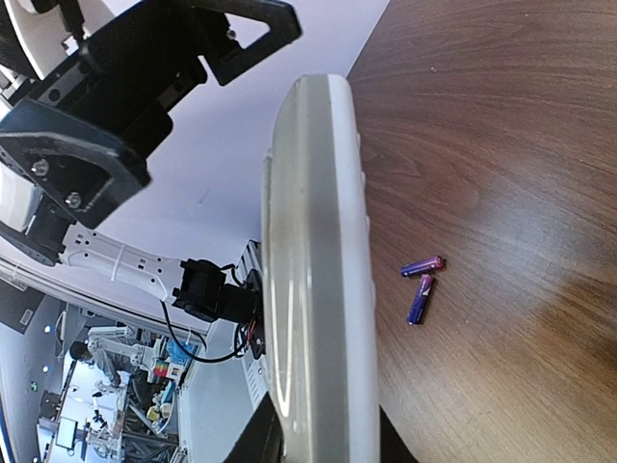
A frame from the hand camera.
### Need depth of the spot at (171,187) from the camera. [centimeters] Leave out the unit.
64.2

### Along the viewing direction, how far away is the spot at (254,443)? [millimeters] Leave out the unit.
63

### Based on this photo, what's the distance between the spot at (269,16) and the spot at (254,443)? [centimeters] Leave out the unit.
14.1

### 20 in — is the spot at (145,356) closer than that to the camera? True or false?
False

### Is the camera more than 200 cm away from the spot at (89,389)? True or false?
True

